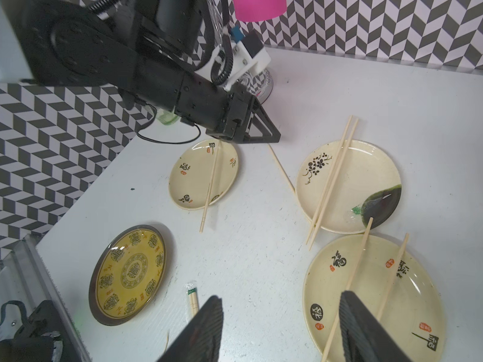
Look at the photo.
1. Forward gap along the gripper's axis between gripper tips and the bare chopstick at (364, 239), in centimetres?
15.6 cm
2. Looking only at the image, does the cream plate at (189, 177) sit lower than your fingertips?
No
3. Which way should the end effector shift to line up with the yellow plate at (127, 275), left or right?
Left
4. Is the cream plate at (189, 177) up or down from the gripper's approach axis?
Down
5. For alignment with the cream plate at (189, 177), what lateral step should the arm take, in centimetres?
16.3 cm to the left
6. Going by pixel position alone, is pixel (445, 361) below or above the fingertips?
Below
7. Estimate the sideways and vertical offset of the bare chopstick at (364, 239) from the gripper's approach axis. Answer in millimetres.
131 mm to the right, 92 mm down
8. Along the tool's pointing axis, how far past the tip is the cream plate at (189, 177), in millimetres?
322 mm
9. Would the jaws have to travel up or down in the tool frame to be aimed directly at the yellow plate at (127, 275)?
Down
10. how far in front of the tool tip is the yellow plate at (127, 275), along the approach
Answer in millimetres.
195 mm
